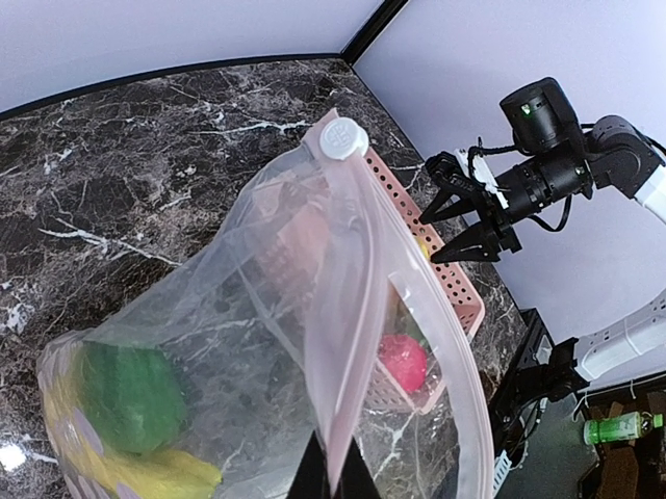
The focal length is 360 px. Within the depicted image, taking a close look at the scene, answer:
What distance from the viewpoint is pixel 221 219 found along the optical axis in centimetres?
40.7

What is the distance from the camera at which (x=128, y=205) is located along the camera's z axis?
35.1cm

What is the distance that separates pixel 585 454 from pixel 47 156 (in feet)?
3.92

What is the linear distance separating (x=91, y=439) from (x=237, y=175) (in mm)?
344

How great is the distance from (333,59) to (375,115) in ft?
0.53

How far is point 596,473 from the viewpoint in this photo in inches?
24.77

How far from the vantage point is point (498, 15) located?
517mm

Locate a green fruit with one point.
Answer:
(130, 395)

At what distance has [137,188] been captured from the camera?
14.32 inches

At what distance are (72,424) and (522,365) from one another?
27.62 inches

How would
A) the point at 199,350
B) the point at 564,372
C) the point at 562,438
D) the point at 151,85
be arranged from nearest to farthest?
the point at 199,350 < the point at 151,85 < the point at 564,372 < the point at 562,438

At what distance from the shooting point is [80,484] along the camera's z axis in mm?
197

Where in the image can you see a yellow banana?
(155, 473)

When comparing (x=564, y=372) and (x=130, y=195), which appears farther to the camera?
(x=564, y=372)

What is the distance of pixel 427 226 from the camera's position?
1.533 ft

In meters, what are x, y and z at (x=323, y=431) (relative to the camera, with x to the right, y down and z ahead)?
(0.000, 0.044, 0.079)

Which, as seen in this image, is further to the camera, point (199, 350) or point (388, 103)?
point (388, 103)

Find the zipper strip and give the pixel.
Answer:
(349,312)

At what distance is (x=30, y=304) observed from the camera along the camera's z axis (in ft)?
0.85

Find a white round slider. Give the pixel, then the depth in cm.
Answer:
(341, 137), 12.1 cm

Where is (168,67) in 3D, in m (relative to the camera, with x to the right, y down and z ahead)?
(-0.244, -0.288, 0.471)
